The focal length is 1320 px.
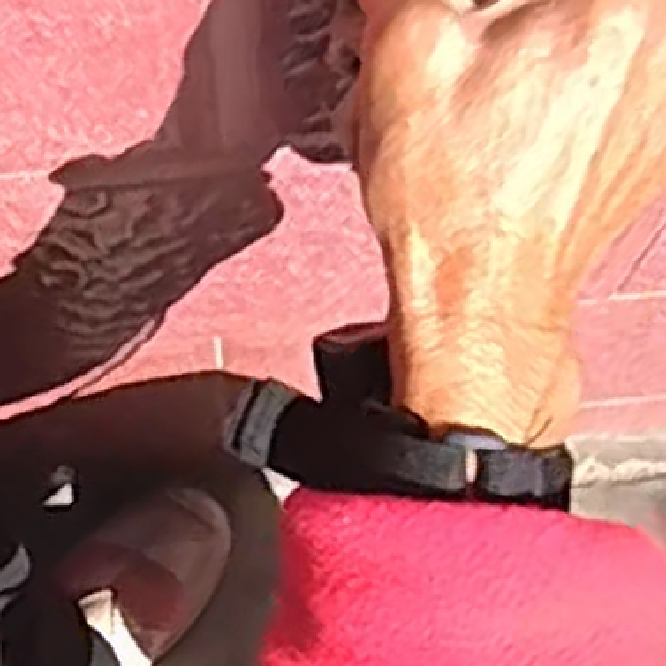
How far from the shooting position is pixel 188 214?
1.757 feet

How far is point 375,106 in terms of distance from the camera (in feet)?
0.98

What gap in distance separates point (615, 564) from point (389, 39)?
0.13 metres

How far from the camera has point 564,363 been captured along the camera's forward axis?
315 millimetres

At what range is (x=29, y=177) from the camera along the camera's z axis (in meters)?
0.48

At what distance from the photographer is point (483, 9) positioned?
0.983 feet

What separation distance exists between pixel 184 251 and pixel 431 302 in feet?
0.97

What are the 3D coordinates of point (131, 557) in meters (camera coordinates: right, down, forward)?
(-0.132, 0.146, 0.869)

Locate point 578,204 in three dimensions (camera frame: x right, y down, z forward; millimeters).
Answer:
(56, -30, 304)

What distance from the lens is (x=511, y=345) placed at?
0.30 m

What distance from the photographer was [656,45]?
0.29 meters

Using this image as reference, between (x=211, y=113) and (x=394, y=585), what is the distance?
23.1 cm

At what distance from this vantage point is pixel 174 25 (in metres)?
0.40

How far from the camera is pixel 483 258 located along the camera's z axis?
0.974 ft

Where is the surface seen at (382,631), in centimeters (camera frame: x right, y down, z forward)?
(1.0, 6.4, 29.2)

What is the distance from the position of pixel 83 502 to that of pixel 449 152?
2.242 feet

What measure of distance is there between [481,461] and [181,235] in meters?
0.29

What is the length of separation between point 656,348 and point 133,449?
0.36 metres
